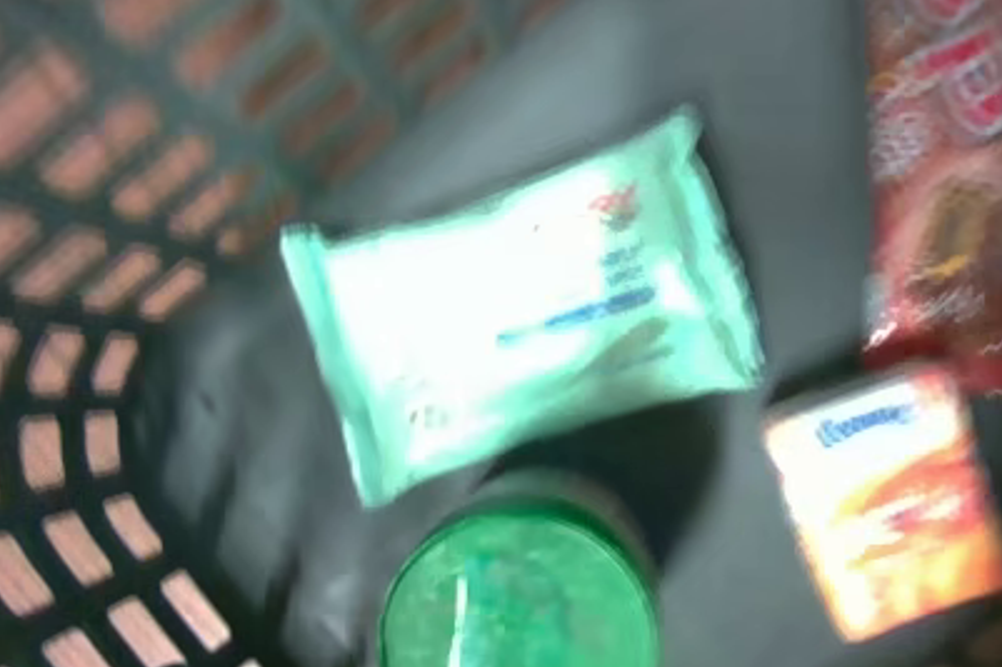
Input: If the red packet at (948, 161) stays put and the pale green wipes pack is nudged so they separate, which way is the pale green wipes pack nudged, left or right, as the camera sees it?
Output: left
Input: Does dragging the red packet at (948, 161) rightward take it away from the middle of the image?
Output: yes
